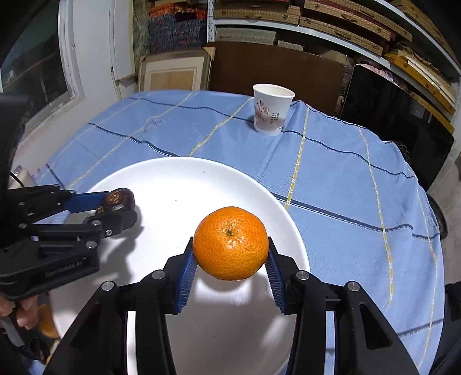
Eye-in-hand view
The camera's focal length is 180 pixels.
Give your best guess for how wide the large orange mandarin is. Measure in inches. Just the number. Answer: 1.7
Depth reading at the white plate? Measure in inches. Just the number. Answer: 4.6
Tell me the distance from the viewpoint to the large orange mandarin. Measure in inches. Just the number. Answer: 3.6
